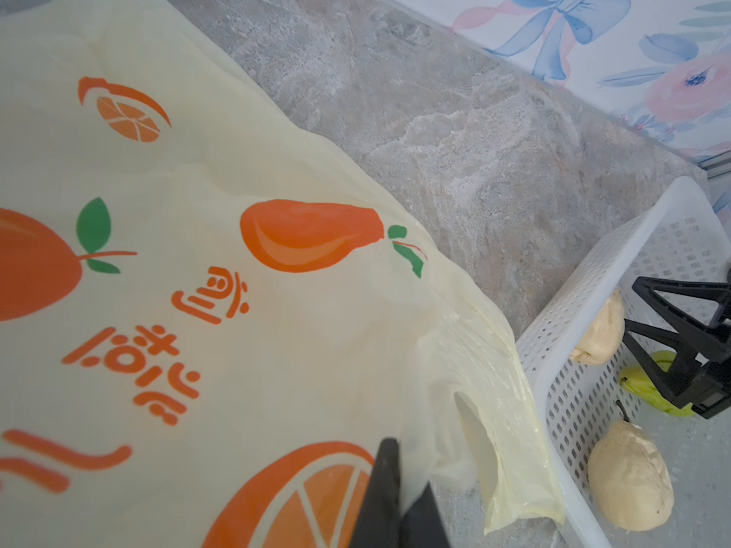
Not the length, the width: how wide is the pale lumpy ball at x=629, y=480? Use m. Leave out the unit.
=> 0.072
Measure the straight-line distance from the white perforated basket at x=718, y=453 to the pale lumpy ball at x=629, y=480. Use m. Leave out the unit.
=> 0.132
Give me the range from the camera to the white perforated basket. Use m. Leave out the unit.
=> 0.359
